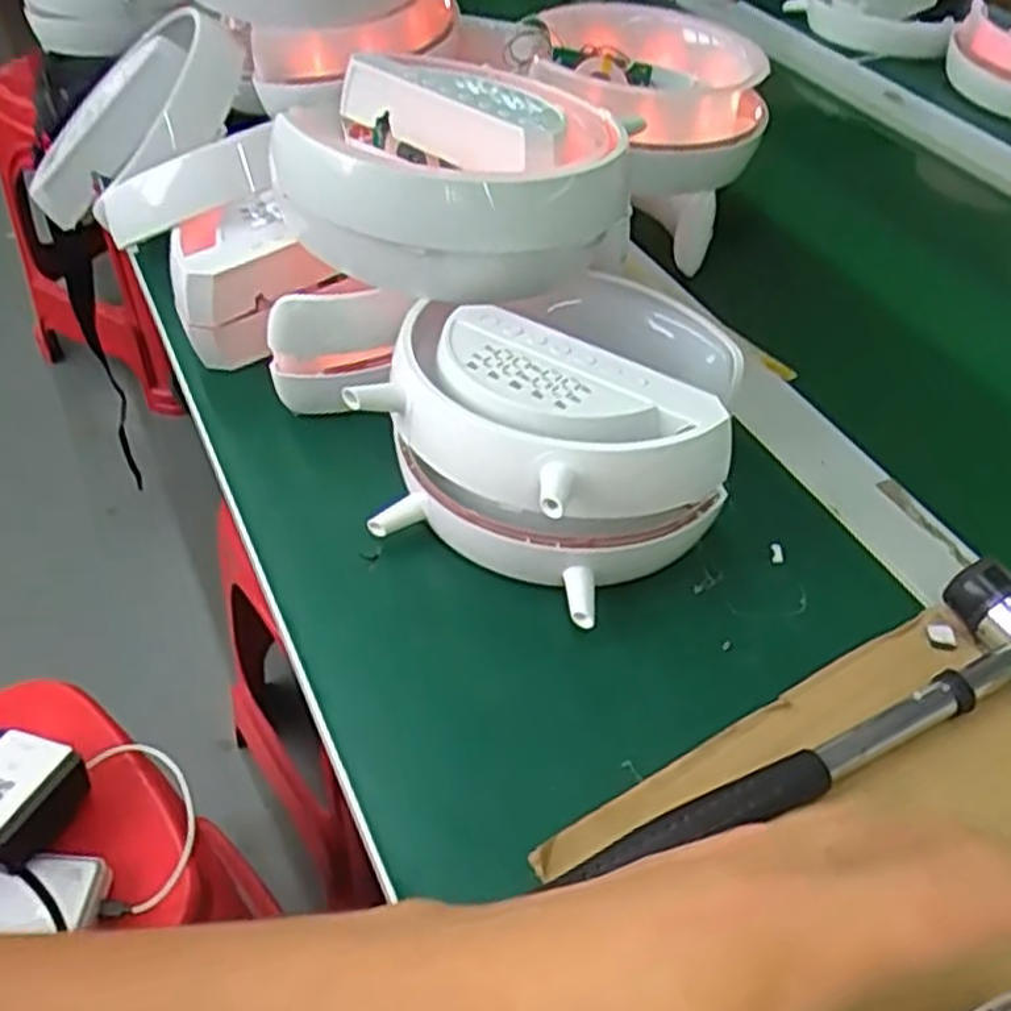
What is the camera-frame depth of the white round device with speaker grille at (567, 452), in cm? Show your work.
Edges: (343, 395), (734, 395)
Physical size parallel to the image plane ~ 16.8 cm
Size in the image = 734 - 343 = 391 px
Focal length ~ 920 px
Distance = focal length * physical size / size in the image = 920 * 16.8 / 391 = 39.5 cm
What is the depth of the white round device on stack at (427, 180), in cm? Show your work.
Edges: (269, 149), (628, 209)
Physical size parallel to the image plane ~ 17.1 cm
Size in the image = sqrt((628 - 269)**2 + (209 - 149)**2) = 364 px
Distance = focal length * physical size / size in the image = 920 * 17.1 / 364 = 43.2 cm
